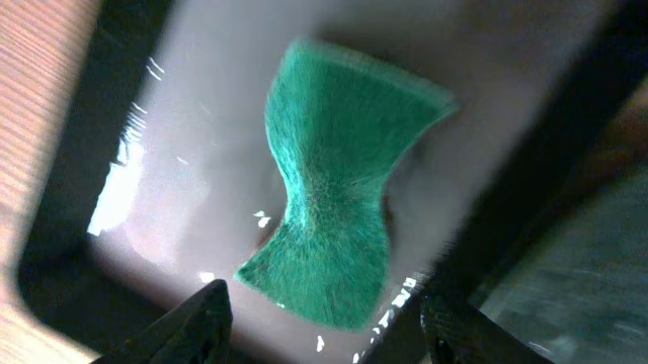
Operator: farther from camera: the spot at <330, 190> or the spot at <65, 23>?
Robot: The spot at <65, 23>
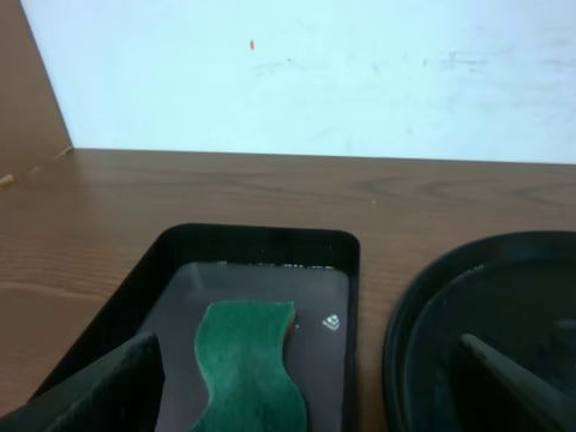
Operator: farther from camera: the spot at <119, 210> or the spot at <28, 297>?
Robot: The spot at <119, 210>
